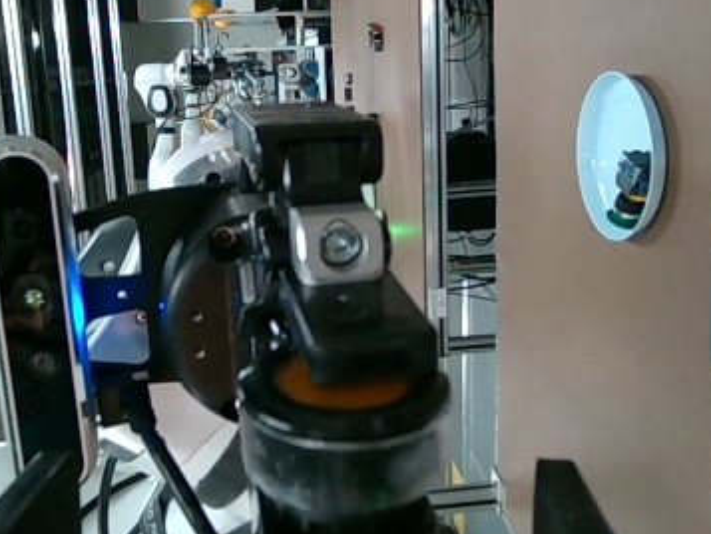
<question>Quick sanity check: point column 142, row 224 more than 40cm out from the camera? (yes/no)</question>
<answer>No.</answer>
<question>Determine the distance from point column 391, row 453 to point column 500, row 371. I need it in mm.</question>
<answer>It's about 1273mm.</answer>
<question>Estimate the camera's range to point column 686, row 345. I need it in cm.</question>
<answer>That's 74.5cm.</answer>
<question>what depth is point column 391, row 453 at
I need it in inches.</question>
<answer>About 5.9in from the camera.</answer>
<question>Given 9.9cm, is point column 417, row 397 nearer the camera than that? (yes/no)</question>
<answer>No.</answer>
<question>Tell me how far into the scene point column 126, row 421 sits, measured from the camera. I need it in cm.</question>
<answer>Roughly 26.7cm from the viewpoint.</answer>
